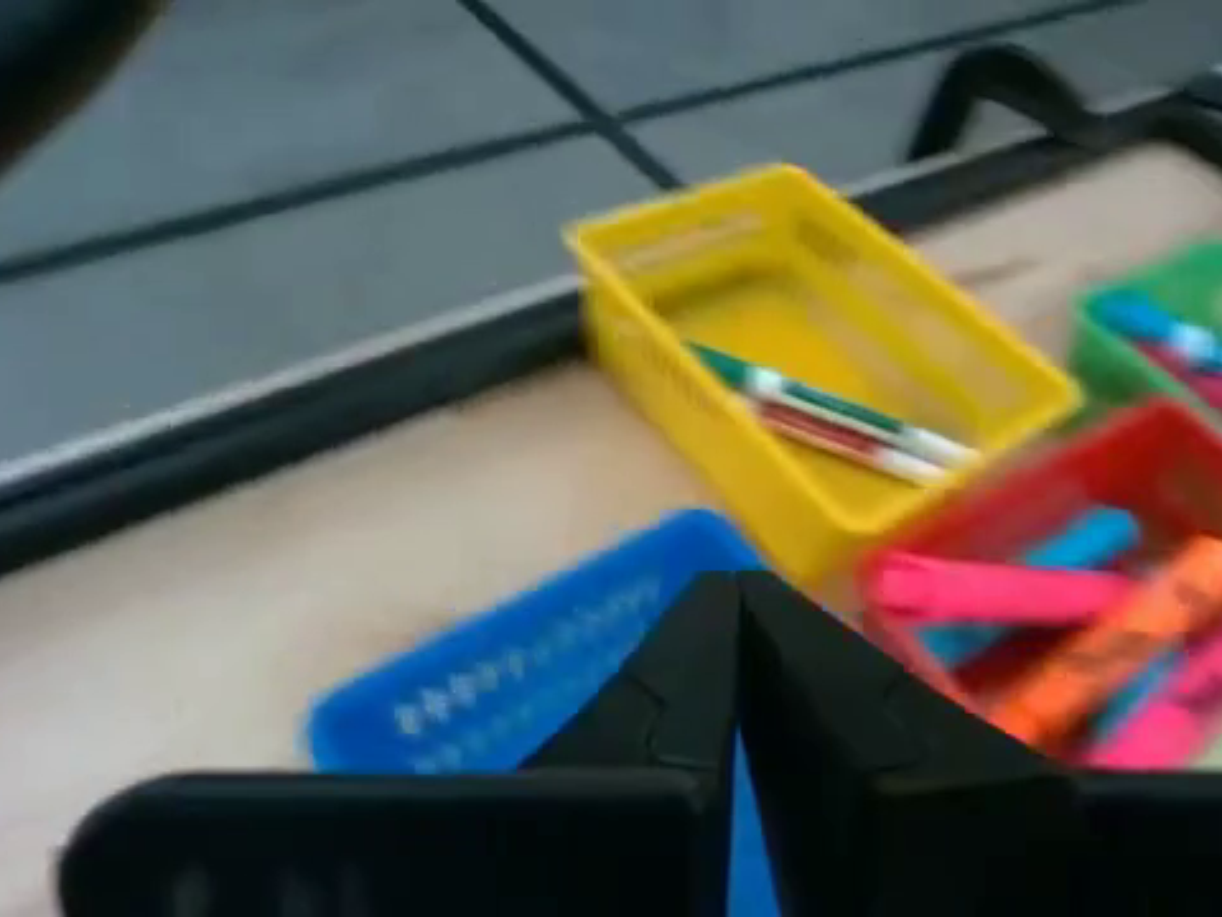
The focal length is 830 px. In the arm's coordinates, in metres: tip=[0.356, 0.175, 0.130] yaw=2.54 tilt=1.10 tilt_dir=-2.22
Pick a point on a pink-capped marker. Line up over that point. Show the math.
Pink-capped marker: at (1164, 734)
Where the gripper would land: (651, 905)
Error right in the image ≈ 0.133 m
Error up in the image ≈ 0.034 m
Image right, in the arm's axes = (cos(yaw), sin(yaw)) = (cos(2.54), sin(2.54)) = (-0.824, 0.566)
Image up, in the arm's axes = (-sin(yaw), cos(yaw)) = (-0.566, -0.824)
Move = error right · image right + error up · image up = 0.133 · (-0.824, 0.566) + 0.034 · (-0.566, -0.824) = (-0.129, 0.047) m
Target = tip + move = (0.356, 0.175) + (-0.129, 0.047) = (0.227, 0.222) m
Length of the move = √((-0.129)² + 0.047²) = 0.137 m
Lined up before the move (within 0.02 m)? 0.137 ≥ 0.02, so no
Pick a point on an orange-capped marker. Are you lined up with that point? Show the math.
Orange-capped marker: at (1177, 602)
Where the gripper would land: (651, 905)
Error right in the image ≈ 0.157 m
Error up in the image ≈ 0.079 m
Image right, in the arm's axes = (cos(yaw), sin(yaw)) = (cos(2.54), sin(2.54)) = (-0.824, 0.566)
Image up, in the arm's axes = (-sin(yaw), cos(yaw)) = (-0.566, -0.824)
Move = error right · image right + error up · image up = 0.157 · (-0.824, 0.566) + 0.079 · (-0.566, -0.824) = (-0.174, 0.024) m
Target = tip + move = (0.356, 0.175) + (-0.174, 0.024) = (0.182, 0.199) m
Length of the move = √((-0.174)² + 0.024²) = 0.176 m
Lined up (within 0.02 m)? 0.176 ≥ 0.02, so no
